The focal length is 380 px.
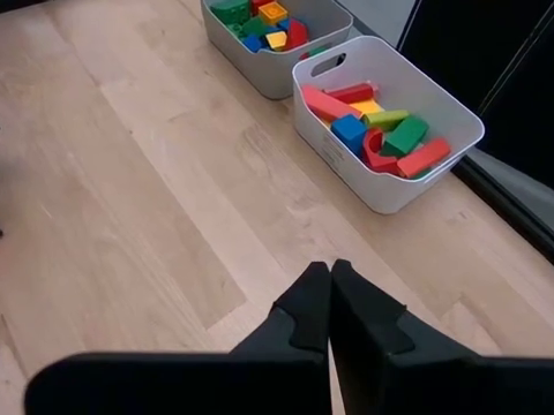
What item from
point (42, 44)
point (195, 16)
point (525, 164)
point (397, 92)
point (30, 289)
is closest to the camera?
point (30, 289)

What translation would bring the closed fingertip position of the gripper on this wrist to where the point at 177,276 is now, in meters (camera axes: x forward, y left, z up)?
(0.271, 0.115, -0.049)

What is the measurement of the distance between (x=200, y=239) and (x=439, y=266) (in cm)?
26.0

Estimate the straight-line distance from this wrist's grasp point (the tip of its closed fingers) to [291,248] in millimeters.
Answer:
293

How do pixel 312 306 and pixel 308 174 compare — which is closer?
pixel 312 306

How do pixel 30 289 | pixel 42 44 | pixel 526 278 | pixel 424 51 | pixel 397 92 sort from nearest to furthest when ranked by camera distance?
pixel 30 289 → pixel 526 278 → pixel 397 92 → pixel 42 44 → pixel 424 51

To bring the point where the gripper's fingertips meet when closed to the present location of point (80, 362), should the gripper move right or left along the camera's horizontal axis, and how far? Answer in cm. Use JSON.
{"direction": "left", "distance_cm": 3.4}

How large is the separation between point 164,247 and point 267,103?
0.783 ft

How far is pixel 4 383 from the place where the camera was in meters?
0.323

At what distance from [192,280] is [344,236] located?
168 millimetres

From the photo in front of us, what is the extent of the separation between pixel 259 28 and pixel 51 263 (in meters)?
0.412

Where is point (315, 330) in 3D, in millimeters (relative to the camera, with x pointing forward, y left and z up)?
(64, -7, -21)

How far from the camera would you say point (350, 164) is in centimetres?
40.9

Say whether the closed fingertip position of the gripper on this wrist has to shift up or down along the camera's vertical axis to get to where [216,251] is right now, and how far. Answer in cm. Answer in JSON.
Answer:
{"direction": "down", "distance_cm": 2.7}

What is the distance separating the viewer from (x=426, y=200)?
44.1 centimetres

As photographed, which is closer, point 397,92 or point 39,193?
point 39,193

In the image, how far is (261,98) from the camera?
512mm

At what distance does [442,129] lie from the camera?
44.2 centimetres

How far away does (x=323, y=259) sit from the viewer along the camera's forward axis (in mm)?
395

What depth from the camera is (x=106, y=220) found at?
1.334ft

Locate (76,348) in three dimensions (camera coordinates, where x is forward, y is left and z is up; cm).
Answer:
(34.0, 17.8, -12.6)

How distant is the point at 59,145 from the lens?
453mm

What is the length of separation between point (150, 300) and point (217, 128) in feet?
0.744

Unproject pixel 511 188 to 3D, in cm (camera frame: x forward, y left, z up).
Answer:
(144.5, -94.2, 7.6)

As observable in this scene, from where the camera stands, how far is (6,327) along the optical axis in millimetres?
346

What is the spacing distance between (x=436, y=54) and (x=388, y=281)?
140.2 centimetres

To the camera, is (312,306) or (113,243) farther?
(113,243)
